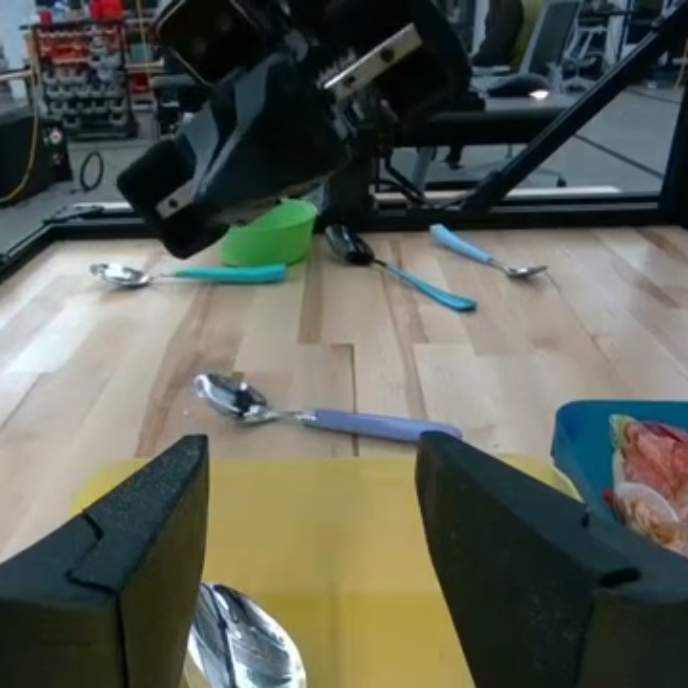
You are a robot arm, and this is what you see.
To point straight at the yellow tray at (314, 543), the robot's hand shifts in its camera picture down.
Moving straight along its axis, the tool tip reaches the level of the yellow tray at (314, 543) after 15 centimeters.
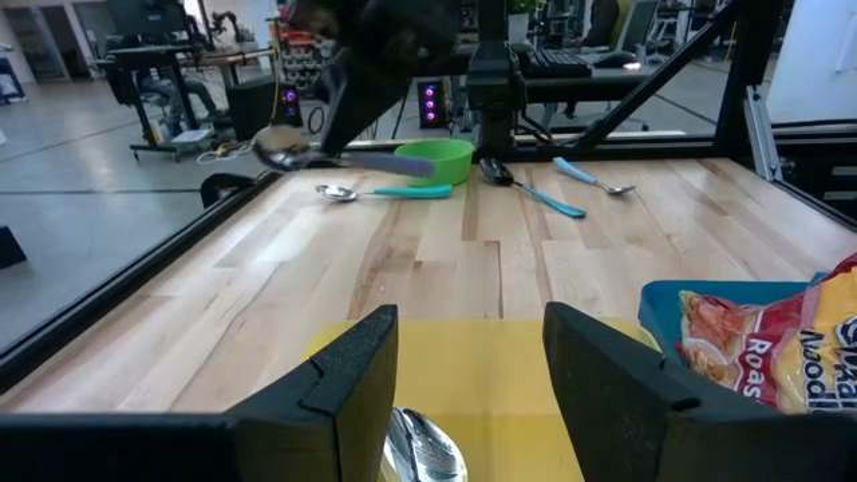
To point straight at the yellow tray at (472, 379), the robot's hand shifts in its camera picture down.
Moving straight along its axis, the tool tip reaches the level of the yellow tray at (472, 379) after 14 centimeters.
